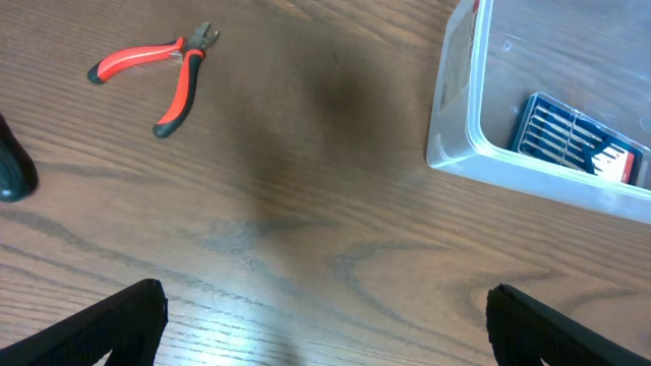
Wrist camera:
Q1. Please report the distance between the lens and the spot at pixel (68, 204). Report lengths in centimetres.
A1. Approximately 25.5 centimetres.

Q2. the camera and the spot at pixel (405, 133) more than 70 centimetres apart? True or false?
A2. False.

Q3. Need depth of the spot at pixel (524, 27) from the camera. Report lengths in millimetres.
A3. Approximately 344 millimetres.

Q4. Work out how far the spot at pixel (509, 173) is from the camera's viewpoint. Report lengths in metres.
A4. Approximately 0.254 metres.

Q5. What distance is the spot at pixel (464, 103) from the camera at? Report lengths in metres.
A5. Approximately 0.226 metres.

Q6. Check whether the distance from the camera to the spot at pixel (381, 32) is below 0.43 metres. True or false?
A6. True.

